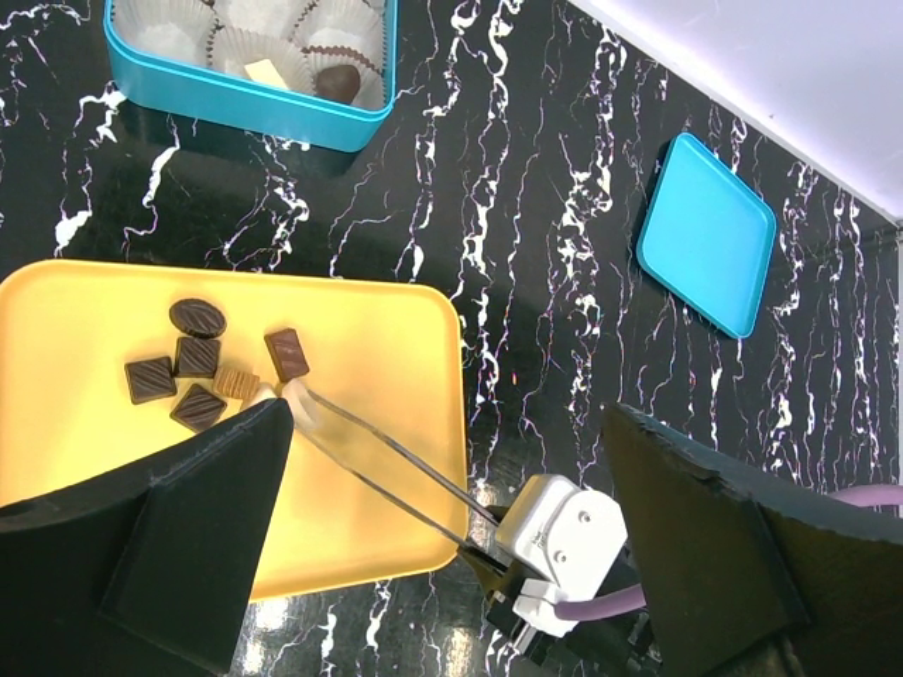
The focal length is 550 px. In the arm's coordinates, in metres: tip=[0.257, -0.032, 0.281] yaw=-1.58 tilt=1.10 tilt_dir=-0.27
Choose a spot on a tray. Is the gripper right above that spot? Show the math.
Tray: at (381, 342)
Spot straight below the gripper: (274, 426)
Error right in the image ≈ 0.076 m
Error up in the image ≈ 0.068 m
Image right, in the arm's axes = (cos(yaw), sin(yaw)) = (cos(-1.58), sin(-1.58)) = (-0.009, -1.000)
Image up, in the arm's axes = (-sin(yaw), cos(yaw)) = (1.000, -0.009)
Move = error right × image right + error up × image up = 0.076 × (-0.009, -1.000) + 0.068 × (1.000, -0.009) = (0.067, -0.077) m
New position = tip + move = (0.257, -0.032) + (0.067, -0.077) = (0.324, -0.109) m
Distance to move = √(0.067² + (-0.077)²) = 0.102 m
Lined up (within 0.02 m)? 0.102 ≥ 0.02, so no
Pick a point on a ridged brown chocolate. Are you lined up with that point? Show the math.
Ridged brown chocolate: at (195, 318)
Spot straight below the gripper: (274, 426)
Error right in the image ≈ -0.058 m
Error up in the image ≈ 0.069 m
Image right, in the arm's axes = (cos(yaw), sin(yaw)) = (cos(-1.58), sin(-1.58)) = (-0.009, -1.000)
Image up, in the arm's axes = (-sin(yaw), cos(yaw)) = (1.000, -0.009)
Move = error right × image right + error up × image up = -0.058 × (-0.009, -1.000) + 0.069 × (1.000, -0.009) = (0.070, 0.057) m
New position = tip + move = (0.257, -0.032) + (0.070, 0.057) = (0.327, 0.025) m
Distance to move = √(0.070² + 0.057²) = 0.090 m
Lined up (within 0.02 m)? 0.090 ≥ 0.02, so no
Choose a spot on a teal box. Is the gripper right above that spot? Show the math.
Teal box: at (158, 83)
Spot straight below the gripper: (274, 426)
Error right in the image ≈ -0.094 m
Error up in the image ≈ 0.215 m
Image right, in the arm's axes = (cos(yaw), sin(yaw)) = (cos(-1.58), sin(-1.58)) = (-0.009, -1.000)
Image up, in the arm's axes = (-sin(yaw), cos(yaw)) = (1.000, -0.009)
Move = error right × image right + error up × image up = -0.094 × (-0.009, -1.000) + 0.215 × (1.000, -0.009) = (0.216, 0.092) m
New position = tip + move = (0.257, -0.032) + (0.216, 0.092) = (0.473, 0.060) m
Distance to move = √(0.216² + 0.092²) = 0.235 m
Lined up (within 0.02 m)? 0.235 ≥ 0.02, so no
